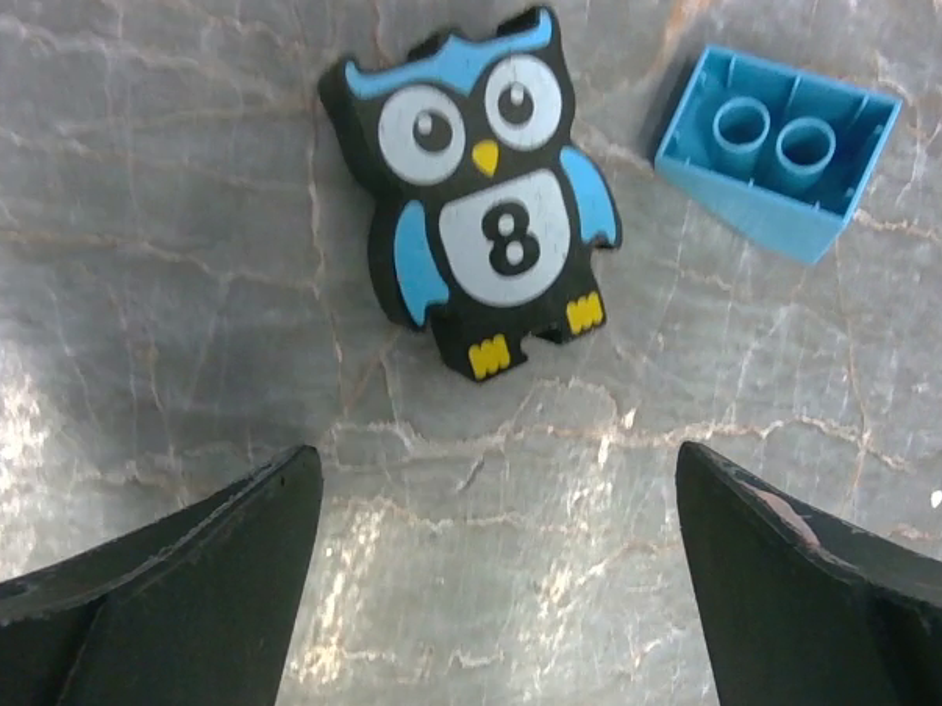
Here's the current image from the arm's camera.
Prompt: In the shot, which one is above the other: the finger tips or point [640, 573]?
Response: The finger tips appear above point [640, 573] in the shot.

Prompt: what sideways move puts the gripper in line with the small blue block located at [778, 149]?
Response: About 68 mm right, I think.

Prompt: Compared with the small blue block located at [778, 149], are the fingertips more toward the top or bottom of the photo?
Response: The fingertips are closer to the bottom edge than the small blue block located at [778, 149].

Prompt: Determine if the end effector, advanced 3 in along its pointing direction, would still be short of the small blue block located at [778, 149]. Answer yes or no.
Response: no

